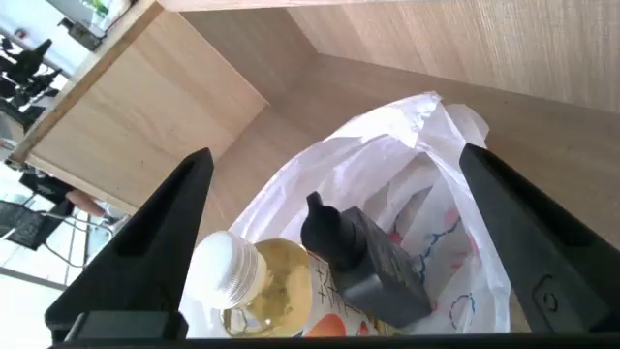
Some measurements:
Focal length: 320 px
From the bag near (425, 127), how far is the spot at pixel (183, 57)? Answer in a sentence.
The bag near (425, 127) and the spot at pixel (183, 57) are 49.6 centimeters apart.
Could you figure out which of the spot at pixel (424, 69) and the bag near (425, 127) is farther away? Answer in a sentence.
Between the spot at pixel (424, 69) and the bag near (425, 127), the greater distance from the camera belongs to the spot at pixel (424, 69).
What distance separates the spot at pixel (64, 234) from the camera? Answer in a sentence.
The photo places the spot at pixel (64, 234) at a depth of 287.2 centimeters.
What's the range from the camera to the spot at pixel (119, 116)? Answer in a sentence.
Measured from the camera, the spot at pixel (119, 116) is 54.9 centimeters away.
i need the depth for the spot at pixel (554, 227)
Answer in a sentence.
The spot at pixel (554, 227) appears at a camera distance of 8.0 centimeters.
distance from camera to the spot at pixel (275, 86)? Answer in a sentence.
From where the picture was taken, the spot at pixel (275, 86) is about 62.8 centimeters away.
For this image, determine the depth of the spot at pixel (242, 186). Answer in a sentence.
The spot at pixel (242, 186) has a depth from the camera of 55.0 centimeters.
